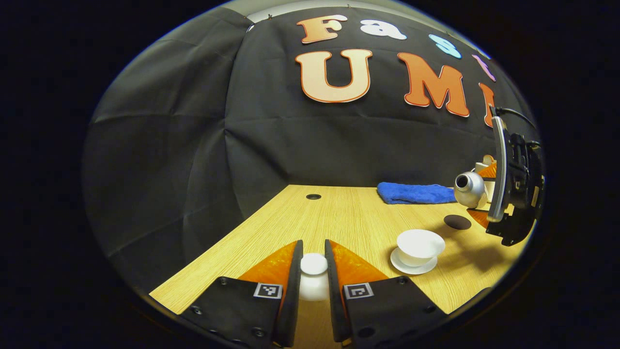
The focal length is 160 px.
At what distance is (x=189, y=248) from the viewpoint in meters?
0.365

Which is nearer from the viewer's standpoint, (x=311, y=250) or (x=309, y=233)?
(x=311, y=250)

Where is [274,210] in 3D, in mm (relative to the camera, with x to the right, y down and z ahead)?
(-110, 110, 455)

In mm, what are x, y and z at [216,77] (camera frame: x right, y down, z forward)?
(-388, -473, 419)

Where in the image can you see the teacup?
(420, 243)

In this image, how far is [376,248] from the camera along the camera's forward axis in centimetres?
25.7

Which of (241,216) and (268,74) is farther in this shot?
(241,216)

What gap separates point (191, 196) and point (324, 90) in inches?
26.10

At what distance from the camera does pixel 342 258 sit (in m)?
0.106

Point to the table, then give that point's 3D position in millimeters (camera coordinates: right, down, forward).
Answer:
[338,218], at (77, 123, 403)

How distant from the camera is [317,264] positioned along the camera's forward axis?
0.335ft

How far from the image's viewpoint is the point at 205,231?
45.3 cm

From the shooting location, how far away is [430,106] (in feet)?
1.380

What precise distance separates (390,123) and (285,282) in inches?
25.06

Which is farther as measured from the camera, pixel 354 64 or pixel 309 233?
pixel 354 64

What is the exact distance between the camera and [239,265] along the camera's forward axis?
198 millimetres

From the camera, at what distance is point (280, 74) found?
0.510m

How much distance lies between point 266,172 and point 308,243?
46.0cm

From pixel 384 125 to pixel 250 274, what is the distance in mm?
638
